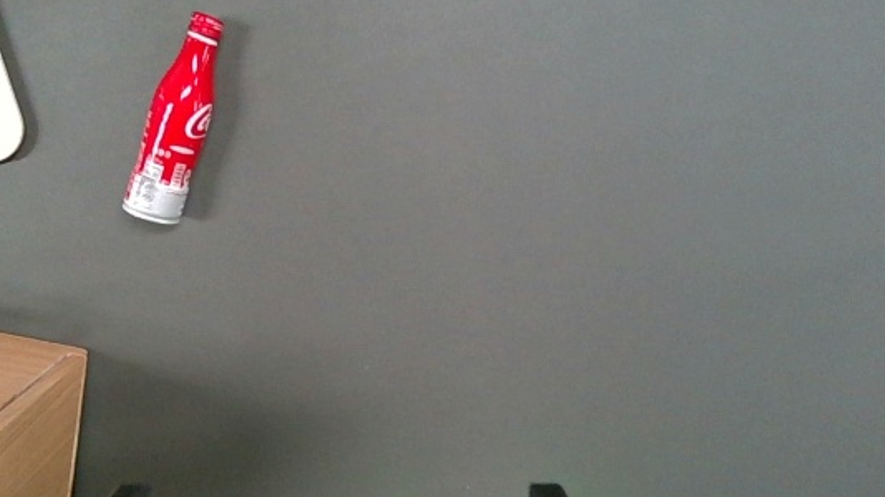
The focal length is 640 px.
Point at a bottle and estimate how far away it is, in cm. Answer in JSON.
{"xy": [179, 111], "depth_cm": 56.5}
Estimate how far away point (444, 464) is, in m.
0.695
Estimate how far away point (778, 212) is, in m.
0.645
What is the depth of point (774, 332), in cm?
67.5
